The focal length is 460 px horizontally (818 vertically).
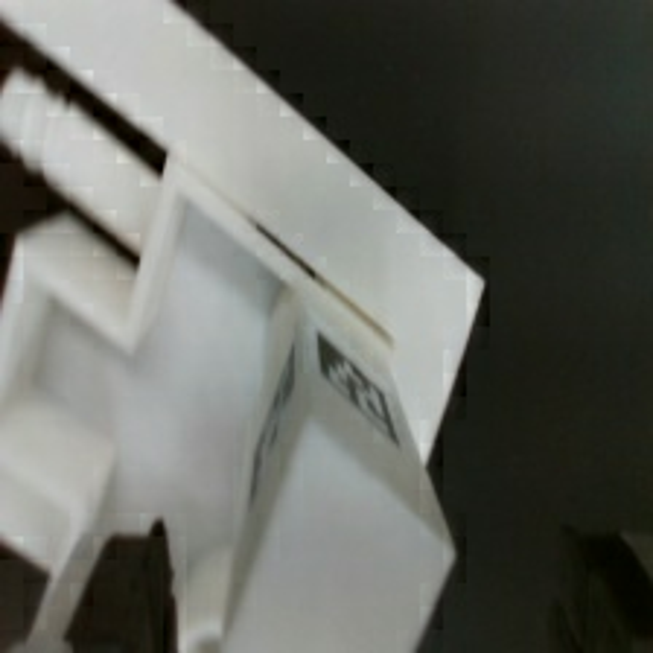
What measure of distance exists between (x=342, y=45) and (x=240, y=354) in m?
0.07

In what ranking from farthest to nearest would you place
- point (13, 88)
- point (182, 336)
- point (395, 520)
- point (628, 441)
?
1. point (628, 441)
2. point (182, 336)
3. point (13, 88)
4. point (395, 520)

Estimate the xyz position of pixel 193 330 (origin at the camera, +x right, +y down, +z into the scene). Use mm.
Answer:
(-47, 2, 158)

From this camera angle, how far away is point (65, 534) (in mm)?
151

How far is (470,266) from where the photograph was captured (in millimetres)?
165

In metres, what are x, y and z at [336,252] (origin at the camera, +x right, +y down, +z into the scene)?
(0.002, -0.011, 0.131)

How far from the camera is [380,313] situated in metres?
0.13

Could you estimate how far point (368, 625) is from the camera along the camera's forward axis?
8.0 cm

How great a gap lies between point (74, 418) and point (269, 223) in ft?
0.27

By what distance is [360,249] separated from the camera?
131 millimetres

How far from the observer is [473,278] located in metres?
0.14

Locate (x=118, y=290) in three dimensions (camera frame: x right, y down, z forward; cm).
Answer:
(-6.4, -0.5, 14.0)

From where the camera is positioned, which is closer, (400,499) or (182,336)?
(400,499)

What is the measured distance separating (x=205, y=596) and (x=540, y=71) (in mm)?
151

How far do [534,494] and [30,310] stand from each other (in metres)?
0.18

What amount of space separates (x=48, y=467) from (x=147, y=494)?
35mm

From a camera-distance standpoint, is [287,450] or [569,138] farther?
[569,138]

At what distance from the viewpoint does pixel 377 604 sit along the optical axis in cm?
7.9

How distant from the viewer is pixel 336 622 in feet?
0.26

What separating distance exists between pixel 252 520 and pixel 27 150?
0.310 feet

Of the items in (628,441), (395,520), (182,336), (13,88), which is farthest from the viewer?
(628,441)

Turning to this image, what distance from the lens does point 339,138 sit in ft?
0.51

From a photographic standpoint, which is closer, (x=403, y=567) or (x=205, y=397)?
(x=403, y=567)
